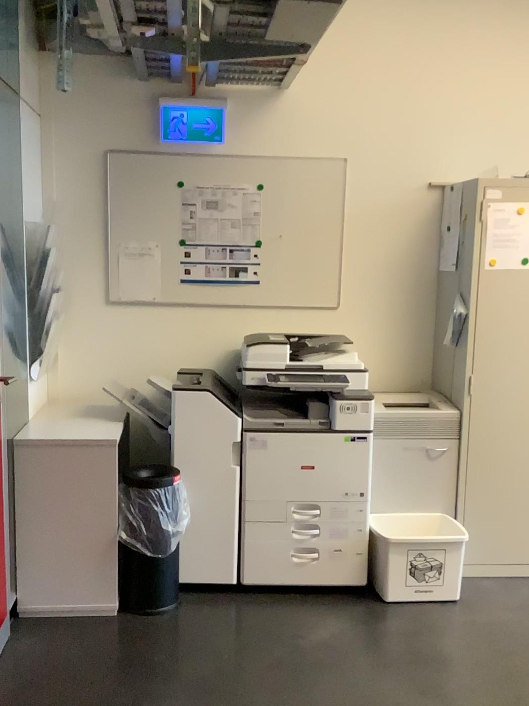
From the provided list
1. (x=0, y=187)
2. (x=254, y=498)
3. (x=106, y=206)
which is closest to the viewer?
(x=0, y=187)

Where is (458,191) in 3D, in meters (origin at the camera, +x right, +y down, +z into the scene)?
(0.99, -0.82, 4.14)

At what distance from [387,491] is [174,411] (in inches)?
43.1

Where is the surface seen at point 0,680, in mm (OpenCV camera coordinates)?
(-935, 1159, 2795)

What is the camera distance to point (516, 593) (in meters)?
3.74

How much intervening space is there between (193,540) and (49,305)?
130 centimetres

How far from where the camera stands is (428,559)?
11.7ft

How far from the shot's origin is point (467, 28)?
13.4 ft

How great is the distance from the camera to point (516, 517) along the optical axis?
3.90 meters

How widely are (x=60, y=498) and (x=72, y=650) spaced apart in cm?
61

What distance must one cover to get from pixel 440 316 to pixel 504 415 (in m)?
0.68

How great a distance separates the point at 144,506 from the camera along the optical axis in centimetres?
333

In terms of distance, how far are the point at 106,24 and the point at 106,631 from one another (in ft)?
7.61

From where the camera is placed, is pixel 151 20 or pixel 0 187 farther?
pixel 0 187

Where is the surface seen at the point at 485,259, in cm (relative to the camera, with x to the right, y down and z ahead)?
(100, -42, 369)

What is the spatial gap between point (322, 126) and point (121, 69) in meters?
1.02

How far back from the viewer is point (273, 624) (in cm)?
335

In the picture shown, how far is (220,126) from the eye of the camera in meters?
4.01

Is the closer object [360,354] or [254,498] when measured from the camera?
[254,498]

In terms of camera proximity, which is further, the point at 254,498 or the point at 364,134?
the point at 364,134

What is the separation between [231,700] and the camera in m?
2.74

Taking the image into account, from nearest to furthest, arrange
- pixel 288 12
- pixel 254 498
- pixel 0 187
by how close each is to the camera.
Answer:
pixel 288 12, pixel 0 187, pixel 254 498

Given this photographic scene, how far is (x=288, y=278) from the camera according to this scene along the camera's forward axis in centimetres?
415
